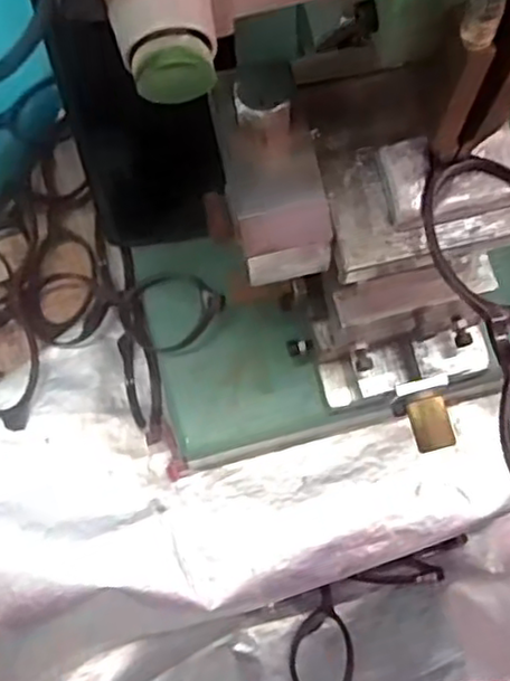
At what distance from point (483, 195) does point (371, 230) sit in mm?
40

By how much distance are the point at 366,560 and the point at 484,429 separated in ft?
0.35

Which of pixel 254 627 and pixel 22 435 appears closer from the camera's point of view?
pixel 22 435

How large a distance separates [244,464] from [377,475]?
80mm

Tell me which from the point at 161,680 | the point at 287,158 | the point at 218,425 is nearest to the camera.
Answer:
the point at 287,158

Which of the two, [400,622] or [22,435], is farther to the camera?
[400,622]

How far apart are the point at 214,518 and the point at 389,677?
0.15 meters

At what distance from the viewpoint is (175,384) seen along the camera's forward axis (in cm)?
40.3

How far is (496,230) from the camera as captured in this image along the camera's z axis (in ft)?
0.86

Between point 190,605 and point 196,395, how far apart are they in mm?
121

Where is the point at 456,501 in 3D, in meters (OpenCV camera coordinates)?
(0.119, 0.096, 0.427)

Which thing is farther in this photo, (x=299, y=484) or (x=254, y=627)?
(x=254, y=627)

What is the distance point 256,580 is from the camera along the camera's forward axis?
0.42 m

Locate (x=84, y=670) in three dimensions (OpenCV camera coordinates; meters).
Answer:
(-0.111, 0.217, 0.486)

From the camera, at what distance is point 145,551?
1.375ft

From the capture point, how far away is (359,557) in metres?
0.42

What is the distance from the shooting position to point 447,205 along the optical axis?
25.4 centimetres

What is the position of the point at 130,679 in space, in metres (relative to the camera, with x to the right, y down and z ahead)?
(-0.080, 0.221, 0.480)

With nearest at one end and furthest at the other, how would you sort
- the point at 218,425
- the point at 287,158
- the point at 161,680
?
the point at 287,158 → the point at 218,425 → the point at 161,680

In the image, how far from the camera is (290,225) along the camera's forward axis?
10.27 inches

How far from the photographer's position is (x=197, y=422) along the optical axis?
0.40 metres

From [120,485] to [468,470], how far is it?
204 millimetres

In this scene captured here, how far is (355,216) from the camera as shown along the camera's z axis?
26.4 cm
